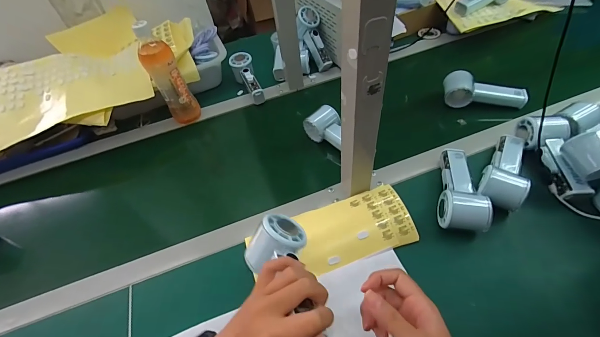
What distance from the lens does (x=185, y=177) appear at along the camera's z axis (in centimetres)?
103.8

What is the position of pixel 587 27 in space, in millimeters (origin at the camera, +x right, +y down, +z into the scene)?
(784, -385, 782)

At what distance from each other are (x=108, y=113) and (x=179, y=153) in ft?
1.359

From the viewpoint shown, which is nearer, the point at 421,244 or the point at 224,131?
the point at 421,244

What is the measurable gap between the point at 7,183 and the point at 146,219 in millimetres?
385

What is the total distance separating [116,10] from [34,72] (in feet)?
0.828

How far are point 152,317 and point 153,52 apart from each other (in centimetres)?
45.9

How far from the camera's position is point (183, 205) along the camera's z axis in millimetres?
1066

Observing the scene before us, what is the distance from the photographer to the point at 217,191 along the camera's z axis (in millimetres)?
1105

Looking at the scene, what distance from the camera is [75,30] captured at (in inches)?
27.80

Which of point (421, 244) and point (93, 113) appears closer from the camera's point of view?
point (421, 244)

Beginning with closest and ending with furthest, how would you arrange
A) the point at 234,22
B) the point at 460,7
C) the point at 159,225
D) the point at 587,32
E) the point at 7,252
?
the point at 7,252 → the point at 460,7 → the point at 587,32 → the point at 159,225 → the point at 234,22

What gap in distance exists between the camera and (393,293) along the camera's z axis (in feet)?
0.979

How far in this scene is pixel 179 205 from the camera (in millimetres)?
1059

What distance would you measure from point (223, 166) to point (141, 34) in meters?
0.613

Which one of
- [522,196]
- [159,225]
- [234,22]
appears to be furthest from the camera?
[234,22]

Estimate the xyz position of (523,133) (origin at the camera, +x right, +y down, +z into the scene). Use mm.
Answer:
(391, -61, 500)

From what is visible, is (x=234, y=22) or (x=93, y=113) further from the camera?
(x=234, y=22)

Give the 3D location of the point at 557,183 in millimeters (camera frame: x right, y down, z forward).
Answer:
(412, 24, 459)

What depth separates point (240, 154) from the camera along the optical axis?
43.69 inches

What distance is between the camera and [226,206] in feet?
3.717

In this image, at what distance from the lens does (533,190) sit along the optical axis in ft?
1.494

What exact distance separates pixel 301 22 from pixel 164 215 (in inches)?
31.59
